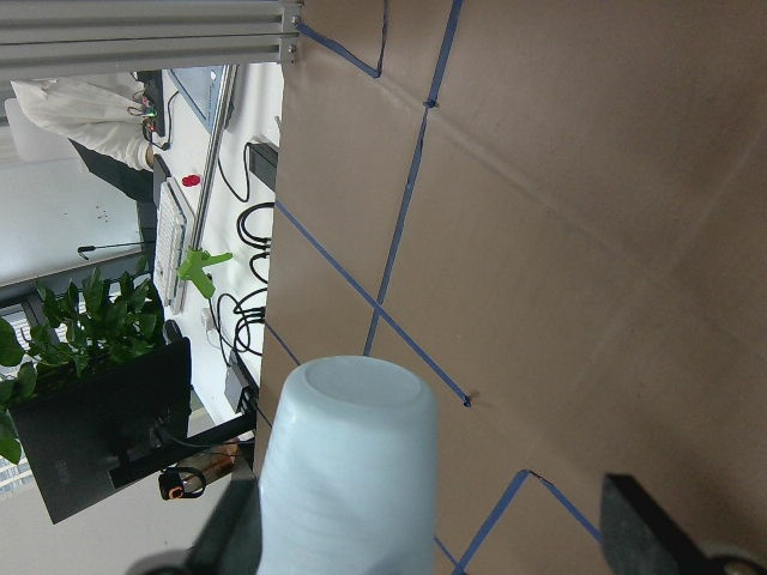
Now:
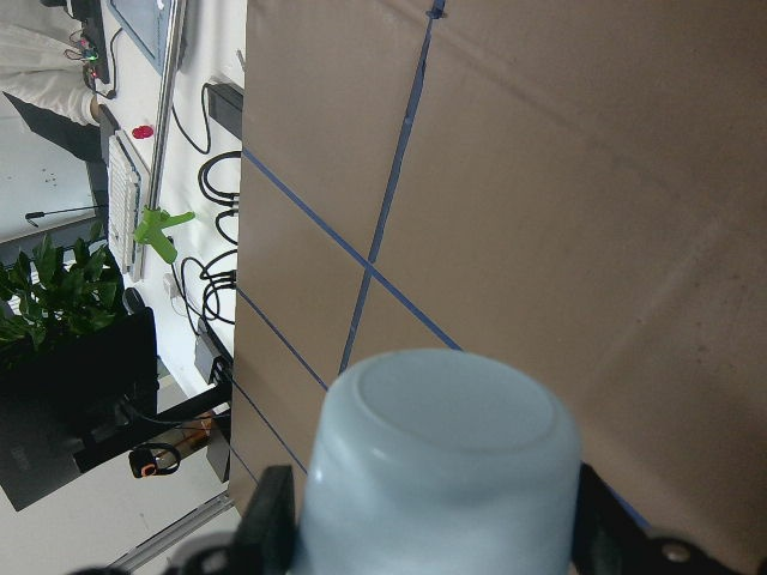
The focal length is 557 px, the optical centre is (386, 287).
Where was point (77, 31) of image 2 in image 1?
[139, 91]
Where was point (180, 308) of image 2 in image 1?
[214, 340]
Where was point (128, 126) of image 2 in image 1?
[179, 174]
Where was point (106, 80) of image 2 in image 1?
[161, 134]
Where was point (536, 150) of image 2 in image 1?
[507, 216]
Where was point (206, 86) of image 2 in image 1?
[248, 145]
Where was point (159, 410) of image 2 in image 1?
[190, 434]
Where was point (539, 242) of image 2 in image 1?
[512, 291]
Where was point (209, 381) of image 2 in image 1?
[236, 410]
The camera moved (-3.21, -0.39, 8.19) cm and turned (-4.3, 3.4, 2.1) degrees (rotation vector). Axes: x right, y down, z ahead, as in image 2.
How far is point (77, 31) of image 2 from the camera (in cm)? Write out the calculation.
Same point in image 1: (139, 91)
Lens distortion: small
With the camera's turn undone = (139, 91) rotated by (4.3, -3.4, -2.1) degrees = (82, 46)
Parallax in y = 46 - 31 = 15 px
Pixels from centre = 46 - 287 = -241 px
Depth = (focal length * move down - pixels from centre * move ahead) / parallax = (557 * (-0.39) - (-241) * 8.19) / 15 = (-217.23 - (-1973.79)) / 15 = 1756.56 / 15 = 117.1 cm
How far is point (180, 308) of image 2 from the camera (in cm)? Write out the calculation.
Same point in image 1: (214, 340)
Lens distortion: small
With the camera's turn undone = (214, 340) rotated by (4.3, -3.4, -2.1) degrees = (179, 306)
Parallax in y = 306 - 308 = -2 px, too small to triangulate
Estimated depth: about 129.6 cm
